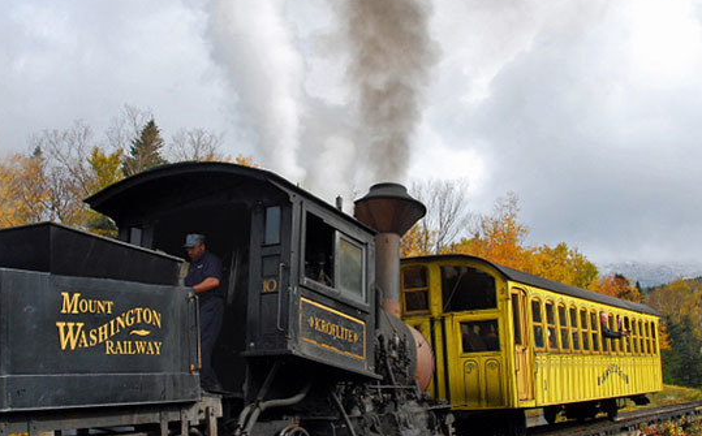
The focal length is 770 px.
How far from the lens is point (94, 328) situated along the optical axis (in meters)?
5.32

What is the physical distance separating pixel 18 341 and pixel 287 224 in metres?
2.97

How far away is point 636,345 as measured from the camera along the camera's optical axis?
18.7 m

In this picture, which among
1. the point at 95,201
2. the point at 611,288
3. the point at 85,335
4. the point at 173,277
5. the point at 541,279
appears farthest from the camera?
the point at 611,288

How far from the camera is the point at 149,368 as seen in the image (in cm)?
577

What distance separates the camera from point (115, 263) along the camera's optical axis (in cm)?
560

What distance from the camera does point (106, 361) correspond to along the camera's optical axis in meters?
5.39

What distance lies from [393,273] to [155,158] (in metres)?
26.8

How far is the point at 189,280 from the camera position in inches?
294

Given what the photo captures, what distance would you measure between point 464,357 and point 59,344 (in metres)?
8.06

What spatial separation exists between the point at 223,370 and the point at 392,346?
2.80 meters

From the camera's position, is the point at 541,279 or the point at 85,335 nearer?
the point at 85,335

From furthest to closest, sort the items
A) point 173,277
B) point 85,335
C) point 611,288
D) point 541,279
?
point 611,288
point 541,279
point 173,277
point 85,335

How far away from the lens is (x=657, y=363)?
20.5 meters

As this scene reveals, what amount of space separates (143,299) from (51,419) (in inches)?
44.0

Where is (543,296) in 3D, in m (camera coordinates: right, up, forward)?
(3.24, -1.33, 13.11)

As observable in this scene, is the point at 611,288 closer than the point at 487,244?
No

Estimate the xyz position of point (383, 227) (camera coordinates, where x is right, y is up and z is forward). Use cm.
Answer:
(44, -13, 1065)

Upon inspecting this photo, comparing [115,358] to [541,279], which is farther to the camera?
[541,279]

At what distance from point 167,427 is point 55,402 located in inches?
47.5

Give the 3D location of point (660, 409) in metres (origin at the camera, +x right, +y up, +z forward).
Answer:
(9.61, -5.96, 24.13)

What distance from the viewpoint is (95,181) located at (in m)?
28.6

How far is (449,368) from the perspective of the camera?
12.2 metres
